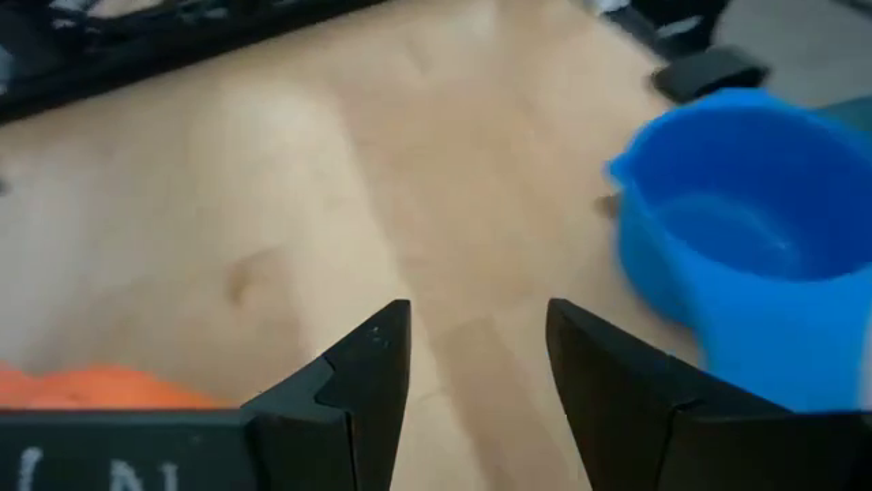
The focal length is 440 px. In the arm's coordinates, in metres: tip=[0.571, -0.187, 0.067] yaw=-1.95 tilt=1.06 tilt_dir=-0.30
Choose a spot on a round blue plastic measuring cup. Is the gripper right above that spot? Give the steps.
Round blue plastic measuring cup: pixel (763, 295)
Going straight down, the gripper lands at: (492, 413)
Gap right in the image: about 0.076 m
Gap up in the image: about 0.011 m
Image right, in the arm's axes = (cos(yaw), sin(yaw)) = (cos(-1.95), sin(-1.95)) = (-0.370, -0.929)
Image up, in the arm's axes = (-sin(yaw), cos(yaw)) = (0.929, -0.370)
Move = gap right * image right + gap up * image up = 0.076 * (-0.370, -0.929) + 0.011 * (0.929, -0.370) = (-0.018, -0.075) m
Target = tip + move = (0.571, -0.187) + (-0.018, -0.075) = (0.553, -0.262) m
Distance to move = sqrt((-0.018)^2 + (-0.075)^2) = 0.077 m
Lined up (within 0.02 m)? 0.077 >= 0.02, so no
